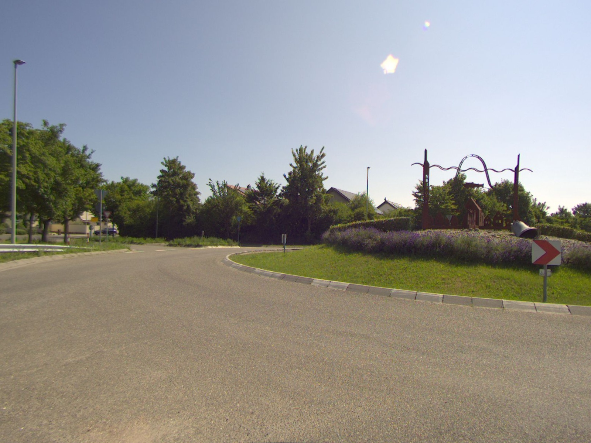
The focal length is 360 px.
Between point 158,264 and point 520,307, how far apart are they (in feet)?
34.8

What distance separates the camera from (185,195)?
48.3 m

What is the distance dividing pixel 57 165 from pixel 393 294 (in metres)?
25.0

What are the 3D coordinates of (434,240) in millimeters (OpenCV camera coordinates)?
(4310, 577, 11448)

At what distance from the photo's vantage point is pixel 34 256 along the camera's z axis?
46.4ft

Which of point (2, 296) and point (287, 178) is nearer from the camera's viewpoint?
point (2, 296)

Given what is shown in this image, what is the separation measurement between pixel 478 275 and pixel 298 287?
15.8ft

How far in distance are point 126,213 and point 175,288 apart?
51.0 meters

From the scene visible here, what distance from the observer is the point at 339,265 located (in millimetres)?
11779

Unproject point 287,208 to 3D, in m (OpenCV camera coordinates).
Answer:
(-0.94, -1.39, 41.42)

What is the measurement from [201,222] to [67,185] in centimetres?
2023

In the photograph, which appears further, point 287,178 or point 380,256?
point 287,178

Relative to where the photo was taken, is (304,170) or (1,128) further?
(304,170)

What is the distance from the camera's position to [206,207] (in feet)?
158

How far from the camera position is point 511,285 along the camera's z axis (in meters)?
8.87

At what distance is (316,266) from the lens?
12.2 meters

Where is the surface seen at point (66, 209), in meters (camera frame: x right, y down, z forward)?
(-18.96, -1.00, 29.61)

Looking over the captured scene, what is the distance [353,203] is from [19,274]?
139 ft

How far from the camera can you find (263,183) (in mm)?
42497

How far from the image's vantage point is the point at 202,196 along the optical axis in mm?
48147

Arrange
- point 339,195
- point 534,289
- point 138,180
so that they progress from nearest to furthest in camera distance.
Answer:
point 534,289
point 339,195
point 138,180

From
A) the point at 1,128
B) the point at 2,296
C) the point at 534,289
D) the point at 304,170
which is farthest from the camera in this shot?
the point at 304,170

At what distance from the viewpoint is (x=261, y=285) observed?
8.25 meters
